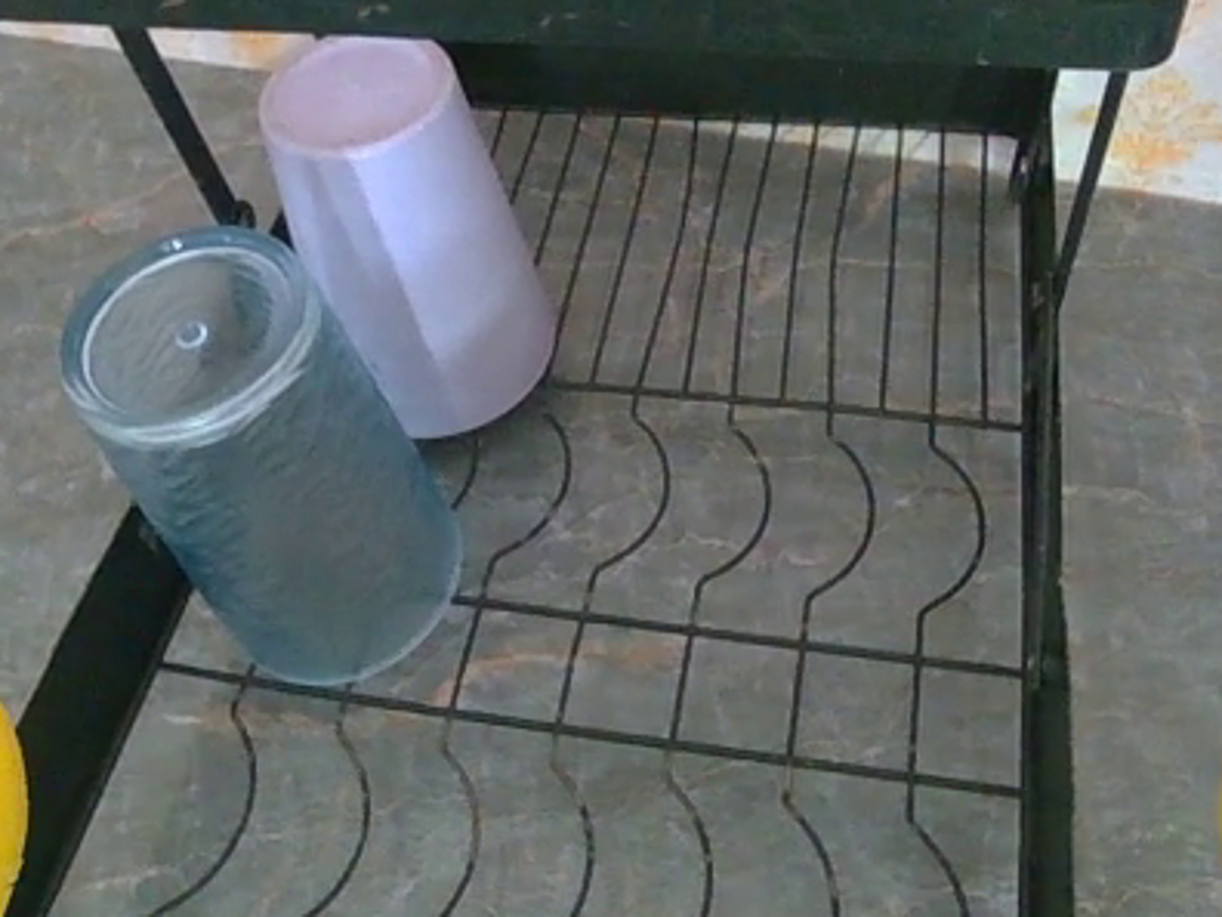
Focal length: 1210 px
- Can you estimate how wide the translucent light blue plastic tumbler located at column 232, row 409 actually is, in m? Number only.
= 0.067
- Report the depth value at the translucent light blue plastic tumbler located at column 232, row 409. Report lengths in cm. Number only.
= 29.1
